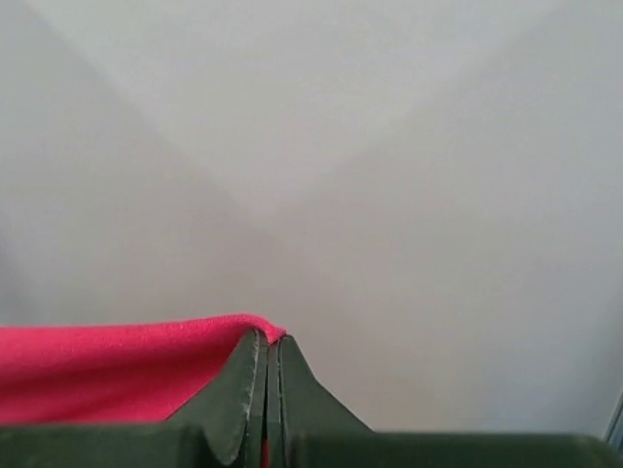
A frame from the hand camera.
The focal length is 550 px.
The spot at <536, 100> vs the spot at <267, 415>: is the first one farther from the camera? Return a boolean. true
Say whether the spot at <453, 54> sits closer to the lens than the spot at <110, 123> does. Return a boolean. true
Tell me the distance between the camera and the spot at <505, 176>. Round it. roughly 29 in
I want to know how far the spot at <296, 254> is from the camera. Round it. roughly 33 in
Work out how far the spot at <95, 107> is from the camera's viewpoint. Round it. roughly 32 in
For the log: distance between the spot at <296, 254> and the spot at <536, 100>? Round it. roughly 15 in
